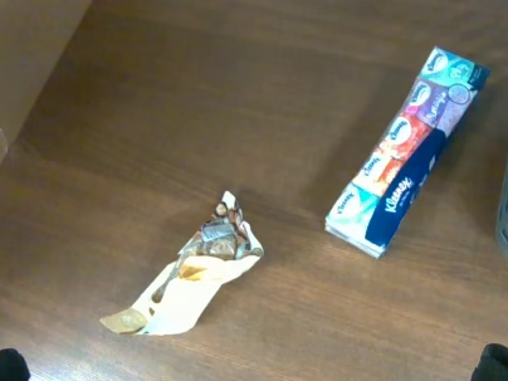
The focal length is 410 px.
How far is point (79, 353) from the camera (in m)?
0.504
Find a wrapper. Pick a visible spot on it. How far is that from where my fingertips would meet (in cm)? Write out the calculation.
Where the fingertips would meet: at (266, 372), depth ≈ 9.5 cm
Wrapper: at (223, 250), depth ≈ 45.0 cm
Ahead = object depth − fingertip depth = 45.0 − 9.5 = 35.5 cm
Right of the fingertips ≈ -5.1 cm
Down from the fingertips ≈ -0.8 cm
Distance = √(ahead² + right² + down²) = √(35.5² + (-5.1)² + (-0.8)²) = 35.9 cm
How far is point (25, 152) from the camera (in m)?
0.612
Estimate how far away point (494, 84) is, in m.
0.545
